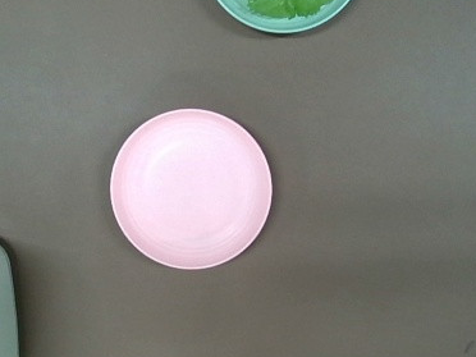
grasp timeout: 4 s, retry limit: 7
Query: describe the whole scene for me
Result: A round pink plate sits on a plain grey-brown surface, seen from above. A green dish with something leafy and green in it is cut off at the top edge. Part of a pale grey-green object with a dark edge shows at the lower left.
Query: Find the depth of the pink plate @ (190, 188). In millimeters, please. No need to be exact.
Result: Estimated at 634 millimetres.
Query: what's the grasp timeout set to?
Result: The grasp timeout is set to 4 s.
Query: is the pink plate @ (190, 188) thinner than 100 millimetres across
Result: no
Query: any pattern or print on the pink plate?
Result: No, plain pink
